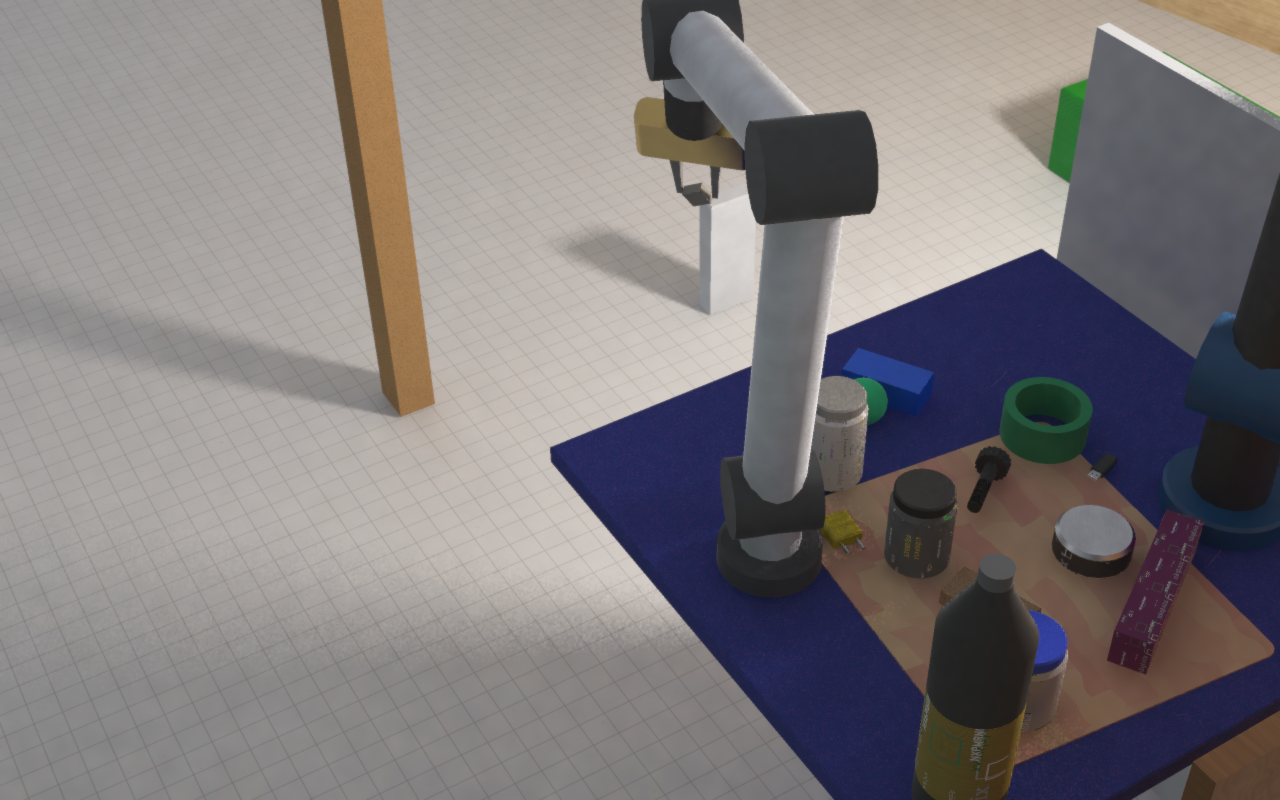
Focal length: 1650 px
Q: Which is nearer in depth, the block at pixel [894, 379] or the box at pixel [1155, 592]?
A: the box
Q: width of the roll of tape at pixel [1041, 436]?
A: 0.10 m
